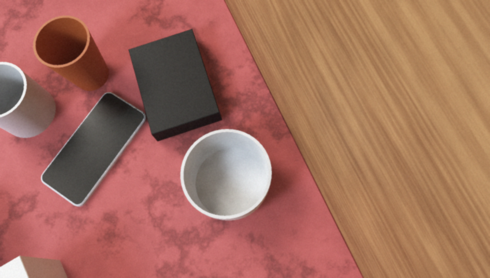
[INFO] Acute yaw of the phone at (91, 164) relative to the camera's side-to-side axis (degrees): 57
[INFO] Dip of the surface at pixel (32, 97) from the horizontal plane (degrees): 90
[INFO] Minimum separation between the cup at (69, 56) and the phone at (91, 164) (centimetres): 1.5
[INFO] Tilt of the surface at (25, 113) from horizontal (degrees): 90
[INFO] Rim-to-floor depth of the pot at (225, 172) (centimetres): 5.5
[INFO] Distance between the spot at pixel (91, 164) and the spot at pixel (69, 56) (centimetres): 15.7
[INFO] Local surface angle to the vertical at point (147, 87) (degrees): 90
